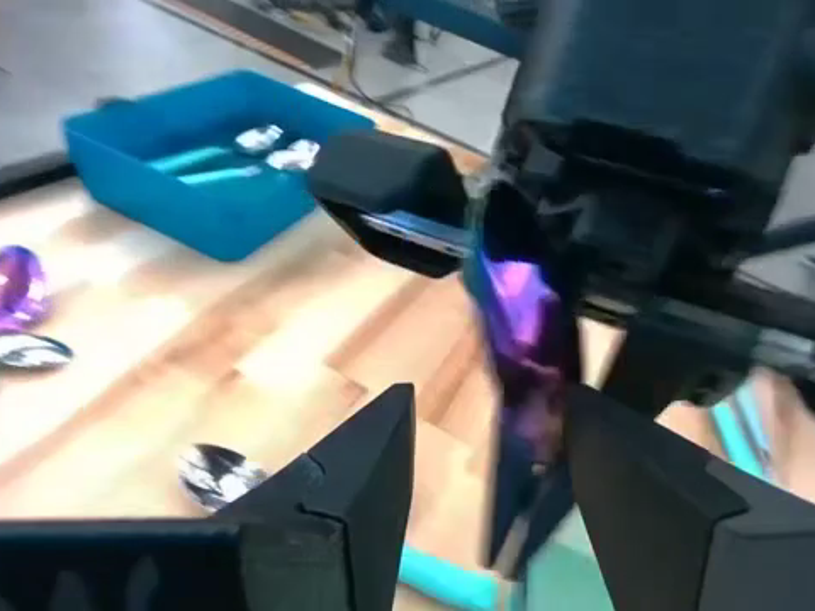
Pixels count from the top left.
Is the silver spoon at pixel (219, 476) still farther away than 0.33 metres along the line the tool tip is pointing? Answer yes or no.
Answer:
No.
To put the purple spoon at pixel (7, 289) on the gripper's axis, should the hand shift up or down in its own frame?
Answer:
In gripper coordinates, the vertical direction toward the purple spoon at pixel (7, 289) is down.
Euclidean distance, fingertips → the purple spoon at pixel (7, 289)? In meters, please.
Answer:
The purple spoon at pixel (7, 289) is 0.400 metres away.
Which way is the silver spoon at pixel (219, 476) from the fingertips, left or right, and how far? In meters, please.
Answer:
About 0.135 metres to the left, I think.
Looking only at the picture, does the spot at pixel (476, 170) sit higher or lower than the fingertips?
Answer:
In the picture, the spot at pixel (476, 170) appears higher than the fingertips.
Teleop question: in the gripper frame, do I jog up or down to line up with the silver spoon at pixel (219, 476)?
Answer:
In the tool frame, pointing straight at the silver spoon at pixel (219, 476) requires the gripper to move down.
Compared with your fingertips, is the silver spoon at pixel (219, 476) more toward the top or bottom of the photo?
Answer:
The silver spoon at pixel (219, 476) is closer to the bottom edge than the fingertips.
